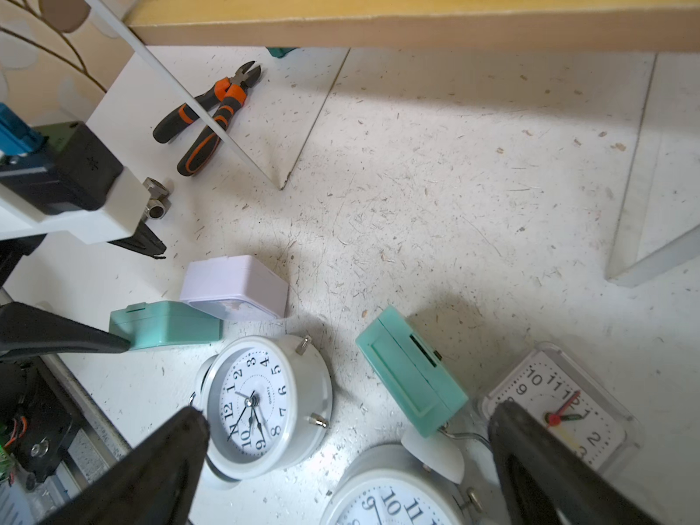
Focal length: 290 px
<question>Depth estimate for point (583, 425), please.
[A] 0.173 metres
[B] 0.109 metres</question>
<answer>A</answer>
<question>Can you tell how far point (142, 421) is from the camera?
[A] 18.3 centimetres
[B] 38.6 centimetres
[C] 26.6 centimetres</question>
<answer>C</answer>
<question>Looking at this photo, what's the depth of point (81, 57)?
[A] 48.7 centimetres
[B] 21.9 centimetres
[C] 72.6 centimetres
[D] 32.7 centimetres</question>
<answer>A</answer>
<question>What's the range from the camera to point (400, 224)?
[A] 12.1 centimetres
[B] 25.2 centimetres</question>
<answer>B</answer>
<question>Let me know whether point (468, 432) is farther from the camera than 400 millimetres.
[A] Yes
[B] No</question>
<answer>B</answer>
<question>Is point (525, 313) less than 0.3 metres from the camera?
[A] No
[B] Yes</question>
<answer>B</answer>
